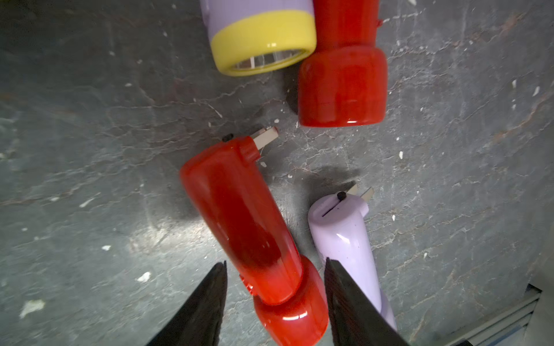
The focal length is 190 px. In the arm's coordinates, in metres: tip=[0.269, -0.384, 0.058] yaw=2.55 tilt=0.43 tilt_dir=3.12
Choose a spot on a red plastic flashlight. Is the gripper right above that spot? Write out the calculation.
Red plastic flashlight: at (240, 209)
Going straight down, the gripper lands at: (275, 272)
Gap right in the picture ≈ -0.016 m
Gap up in the picture ≈ 0.033 m
Picture right, in the arm's axes = (cos(yaw), sin(yaw)) = (cos(2.55), sin(2.55)) = (-0.830, 0.558)
Picture up, in the arm's axes = (-sin(yaw), cos(yaw)) = (-0.558, -0.830)
Move = gap right × picture right + gap up × picture up = -0.016 × (-0.830, 0.558) + 0.033 × (-0.558, -0.830) = (-0.005, -0.036) m
Goal = tip + move = (0.269, -0.384) + (-0.005, -0.036) = (0.264, -0.420) m
Distance to move = √((-0.005)² + (-0.036)²) = 0.036 m
Lined up (within 0.02 m)? 0.036 ≥ 0.02, so no
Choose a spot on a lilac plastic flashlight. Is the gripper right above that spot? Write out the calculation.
Lilac plastic flashlight: at (341, 234)
Going straight down, the gripper lands at: (275, 272)
Gap right in the picture ≈ 0.045 m
Gap up in the picture ≈ 0.005 m
Picture right, in the arm's axes = (cos(yaw), sin(yaw)) = (cos(2.55), sin(2.55)) = (-0.830, 0.558)
Picture up, in the arm's axes = (-sin(yaw), cos(yaw)) = (-0.558, -0.830)
Move = gap right × picture right + gap up × picture up = 0.045 × (-0.830, 0.558) + 0.005 × (-0.558, -0.830) = (-0.040, 0.021) m
Goal = tip + move = (0.269, -0.384) + (-0.040, 0.021) = (0.229, -0.363) m
Distance to move = √((-0.040)² + 0.021²) = 0.045 m
Lined up (within 0.02 m)? 0.045 ≥ 0.02, so no
